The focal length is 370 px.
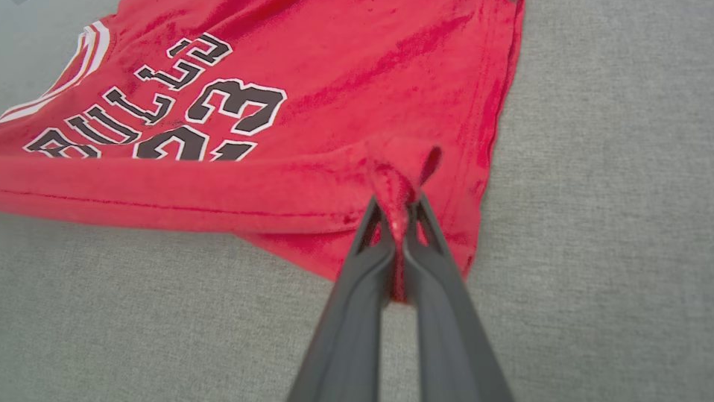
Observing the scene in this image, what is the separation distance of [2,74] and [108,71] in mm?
216

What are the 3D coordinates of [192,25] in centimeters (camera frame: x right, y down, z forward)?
(-14.1, -15.1, 31.5)

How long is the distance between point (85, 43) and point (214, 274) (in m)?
0.305

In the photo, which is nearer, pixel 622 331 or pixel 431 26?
pixel 622 331

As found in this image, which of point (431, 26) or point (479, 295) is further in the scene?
point (431, 26)

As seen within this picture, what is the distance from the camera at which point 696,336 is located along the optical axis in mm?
143

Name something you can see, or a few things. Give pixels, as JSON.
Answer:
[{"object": "red cloth", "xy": [396, 189]}]

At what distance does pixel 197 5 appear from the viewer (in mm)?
329

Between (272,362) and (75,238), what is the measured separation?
0.584 ft

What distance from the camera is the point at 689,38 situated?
0.636 feet

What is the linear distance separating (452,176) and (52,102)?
336 millimetres

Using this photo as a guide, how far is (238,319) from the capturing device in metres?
0.210

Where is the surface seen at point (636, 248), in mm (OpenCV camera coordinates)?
(132, 23, 161)

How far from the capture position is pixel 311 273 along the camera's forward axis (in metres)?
0.202

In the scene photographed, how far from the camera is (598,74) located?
199mm

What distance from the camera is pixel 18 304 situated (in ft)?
0.881

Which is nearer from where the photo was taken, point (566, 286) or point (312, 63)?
point (566, 286)

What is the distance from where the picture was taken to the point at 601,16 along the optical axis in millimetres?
218
